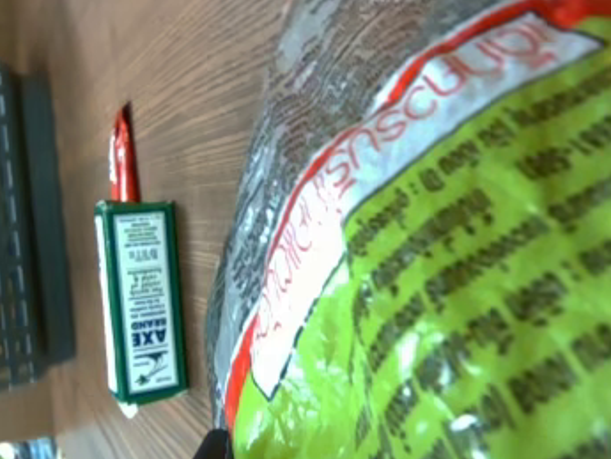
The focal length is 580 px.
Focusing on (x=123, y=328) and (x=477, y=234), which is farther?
(x=123, y=328)

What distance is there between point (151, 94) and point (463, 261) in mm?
248

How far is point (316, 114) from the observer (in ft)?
0.283

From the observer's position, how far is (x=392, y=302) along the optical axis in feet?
0.209

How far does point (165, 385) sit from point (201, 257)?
0.069 meters

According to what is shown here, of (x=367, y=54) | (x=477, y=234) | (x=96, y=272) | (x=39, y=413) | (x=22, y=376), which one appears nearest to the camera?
(x=477, y=234)

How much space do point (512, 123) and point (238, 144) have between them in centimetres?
14.1

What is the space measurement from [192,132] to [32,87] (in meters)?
0.424

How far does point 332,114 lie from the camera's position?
0.275 ft

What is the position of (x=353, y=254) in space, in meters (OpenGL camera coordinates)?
(0.006, -0.003, -0.070)

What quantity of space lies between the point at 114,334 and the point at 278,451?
20.0 centimetres

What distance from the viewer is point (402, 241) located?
6.6 cm

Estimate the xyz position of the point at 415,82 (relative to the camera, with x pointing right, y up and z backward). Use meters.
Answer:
(0.014, 0.019, -0.076)

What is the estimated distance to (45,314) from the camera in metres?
0.580

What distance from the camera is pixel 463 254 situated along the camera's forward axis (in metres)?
0.062

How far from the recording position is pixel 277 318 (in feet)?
0.260

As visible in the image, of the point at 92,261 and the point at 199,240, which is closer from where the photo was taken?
the point at 199,240

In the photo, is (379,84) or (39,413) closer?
(379,84)

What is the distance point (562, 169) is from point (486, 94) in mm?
13

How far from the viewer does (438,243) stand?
0.210 ft

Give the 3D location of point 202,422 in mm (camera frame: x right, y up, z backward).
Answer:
(-48, -90, -263)

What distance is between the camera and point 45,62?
586 millimetres

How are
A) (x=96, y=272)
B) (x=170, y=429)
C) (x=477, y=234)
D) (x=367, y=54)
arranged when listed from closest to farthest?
(x=477, y=234) → (x=367, y=54) → (x=170, y=429) → (x=96, y=272)
